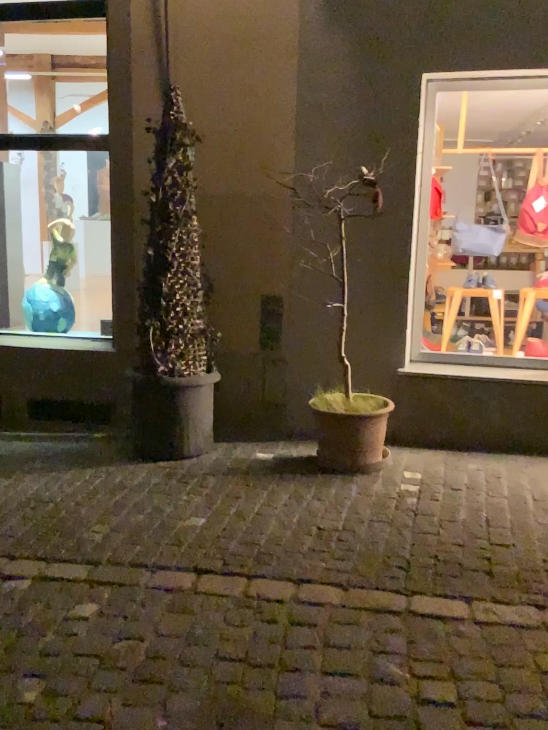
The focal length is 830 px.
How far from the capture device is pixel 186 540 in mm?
3839

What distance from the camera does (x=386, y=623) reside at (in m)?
3.09

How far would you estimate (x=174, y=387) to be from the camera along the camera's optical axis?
4.90 meters

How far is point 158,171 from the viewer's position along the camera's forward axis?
4.88 metres

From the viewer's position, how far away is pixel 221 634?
3.00m

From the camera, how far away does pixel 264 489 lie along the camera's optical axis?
4.45m

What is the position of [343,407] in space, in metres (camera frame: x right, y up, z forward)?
(0.38, -0.23, 4.63)

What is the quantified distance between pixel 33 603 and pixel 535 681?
1.86m

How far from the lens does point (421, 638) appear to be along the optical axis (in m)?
2.98

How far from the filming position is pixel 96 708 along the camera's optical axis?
250 centimetres

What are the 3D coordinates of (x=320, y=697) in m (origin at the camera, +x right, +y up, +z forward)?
(0.14, -1.03, 2.59)

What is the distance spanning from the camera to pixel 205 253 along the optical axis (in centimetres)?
498

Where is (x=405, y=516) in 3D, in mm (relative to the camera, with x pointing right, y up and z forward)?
(636, -734, 4058)
